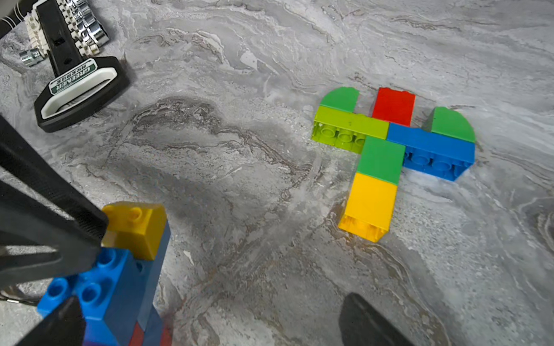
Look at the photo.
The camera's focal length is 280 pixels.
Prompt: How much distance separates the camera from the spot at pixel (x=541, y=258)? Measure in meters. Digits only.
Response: 0.271

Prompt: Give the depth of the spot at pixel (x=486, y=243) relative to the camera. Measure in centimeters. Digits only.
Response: 27.4

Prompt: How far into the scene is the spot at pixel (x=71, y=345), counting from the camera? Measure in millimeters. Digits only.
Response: 79

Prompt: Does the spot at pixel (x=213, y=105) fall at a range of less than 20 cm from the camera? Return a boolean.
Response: false

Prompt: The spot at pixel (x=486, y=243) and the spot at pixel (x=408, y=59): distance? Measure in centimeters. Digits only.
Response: 20.1

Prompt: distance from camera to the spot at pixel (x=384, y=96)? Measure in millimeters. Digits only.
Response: 301

